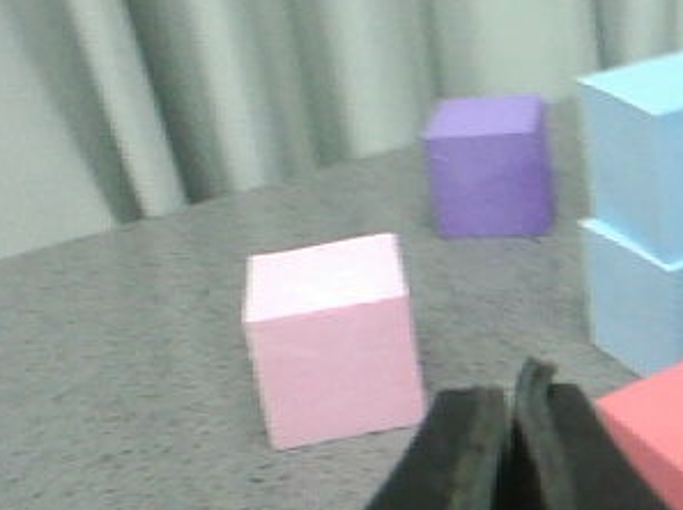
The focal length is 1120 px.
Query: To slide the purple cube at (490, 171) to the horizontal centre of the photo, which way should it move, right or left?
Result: Left.
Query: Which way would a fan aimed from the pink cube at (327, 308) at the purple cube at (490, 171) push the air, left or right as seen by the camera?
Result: Right.
